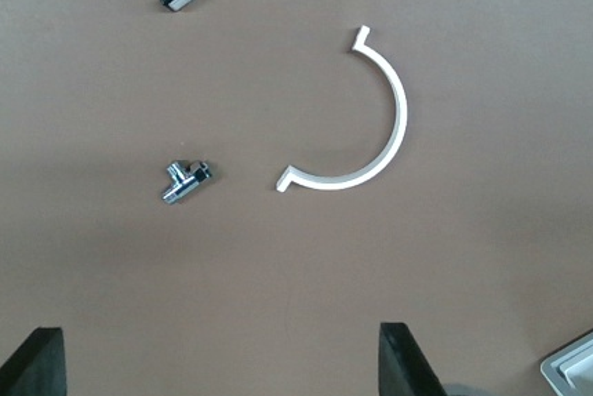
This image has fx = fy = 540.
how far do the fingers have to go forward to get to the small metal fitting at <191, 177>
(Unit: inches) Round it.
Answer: 16 inches.
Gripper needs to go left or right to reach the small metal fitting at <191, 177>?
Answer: Left.
